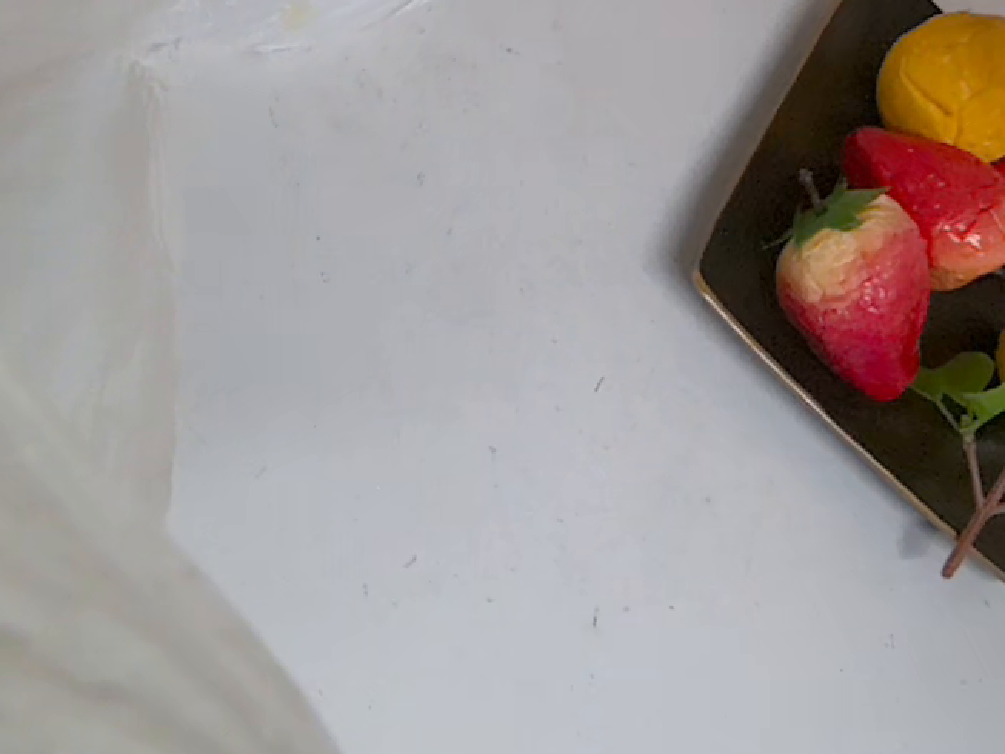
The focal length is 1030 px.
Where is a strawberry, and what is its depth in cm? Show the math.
Location: (851, 273)
Edges: (776, 281), (927, 302)
Size in pixels = √((927 - 776)² + (302 - 281)²) = 152 px
Actual size ≈ 5.6 cm
Distance = focal length × actual size / size in pixels = 1030 × 5.6 / 152 = 37.9 cm
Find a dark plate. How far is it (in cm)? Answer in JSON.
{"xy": [902, 433], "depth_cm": 41.1}
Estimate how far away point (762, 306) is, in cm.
40.2
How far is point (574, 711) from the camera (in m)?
0.352
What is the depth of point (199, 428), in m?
0.334
